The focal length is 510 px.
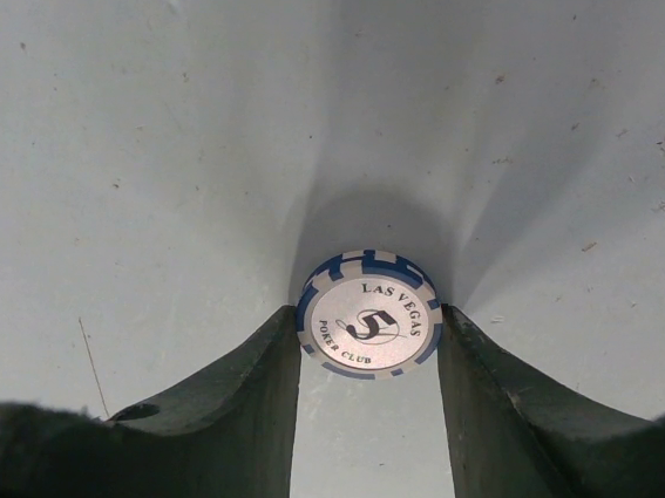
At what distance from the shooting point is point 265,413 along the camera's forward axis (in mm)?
93

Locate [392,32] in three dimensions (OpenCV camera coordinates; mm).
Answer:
(13, -47, 110)

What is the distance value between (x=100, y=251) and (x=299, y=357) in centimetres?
6.4

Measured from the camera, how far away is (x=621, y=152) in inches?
4.66

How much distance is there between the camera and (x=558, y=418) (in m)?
0.065

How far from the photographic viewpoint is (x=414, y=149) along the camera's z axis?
12.3cm

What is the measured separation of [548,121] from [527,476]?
0.278ft

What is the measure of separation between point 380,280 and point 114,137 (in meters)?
0.075

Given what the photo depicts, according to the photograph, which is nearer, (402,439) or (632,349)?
(632,349)

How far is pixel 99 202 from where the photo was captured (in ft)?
0.455

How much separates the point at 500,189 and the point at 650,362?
0.081 meters

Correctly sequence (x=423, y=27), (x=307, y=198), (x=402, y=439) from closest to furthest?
(x=423, y=27)
(x=307, y=198)
(x=402, y=439)

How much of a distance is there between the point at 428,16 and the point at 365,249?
0.196 feet

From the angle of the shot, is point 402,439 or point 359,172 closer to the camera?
point 359,172

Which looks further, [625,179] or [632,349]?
[632,349]

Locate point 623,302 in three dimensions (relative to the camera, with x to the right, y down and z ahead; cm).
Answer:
(8.5, 1.6, 14.0)

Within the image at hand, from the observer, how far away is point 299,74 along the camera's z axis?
0.117 meters

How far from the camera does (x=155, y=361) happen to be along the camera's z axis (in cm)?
16.7

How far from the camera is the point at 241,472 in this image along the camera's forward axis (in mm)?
77

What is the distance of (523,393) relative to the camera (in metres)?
0.080

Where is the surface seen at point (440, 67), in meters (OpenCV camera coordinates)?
(0.024, -0.041, 0.113)

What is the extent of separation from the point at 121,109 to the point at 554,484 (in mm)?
120

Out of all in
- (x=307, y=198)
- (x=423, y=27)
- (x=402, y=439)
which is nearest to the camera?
(x=423, y=27)
